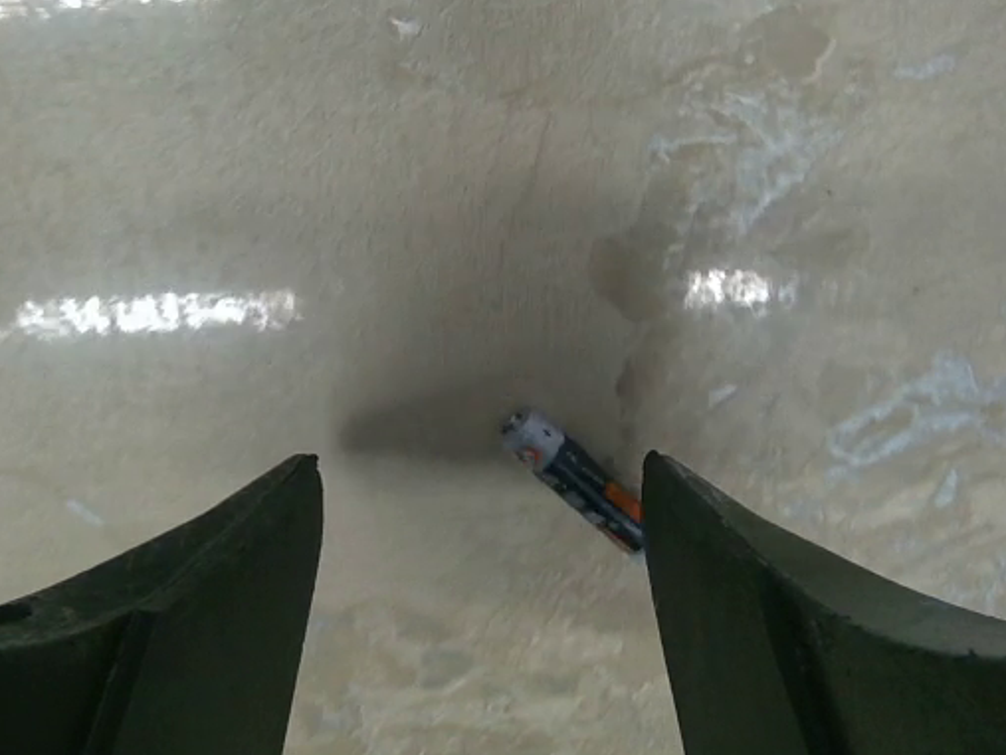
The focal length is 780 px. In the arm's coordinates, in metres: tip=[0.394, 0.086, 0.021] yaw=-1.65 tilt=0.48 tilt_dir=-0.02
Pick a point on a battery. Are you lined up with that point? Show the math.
Battery: at (543, 448)
Spot straight below the gripper: (481, 443)
Error right in the image: about 0.012 m
Error up in the image: about 0.000 m
Image right, in the arm's axes = (cos(yaw), sin(yaw)) = (cos(-1.65), sin(-1.65)) = (-0.079, -0.997)
Image up, in the arm's axes = (-sin(yaw), cos(yaw)) = (0.997, -0.079)
Move = error right * image right + error up * image up = 0.012 * (-0.079, -0.997) + 0.000 * (0.997, -0.079) = (-0.001, -0.012) m
Goal = tip + move = (0.394, 0.086) + (-0.001, -0.012) = (0.393, 0.074) m
Distance to move = sqrt((-0.001)^2 + (-0.012)^2) = 0.012 m
Lined up (within 0.02 m)? 0.012 < 0.02, so yes
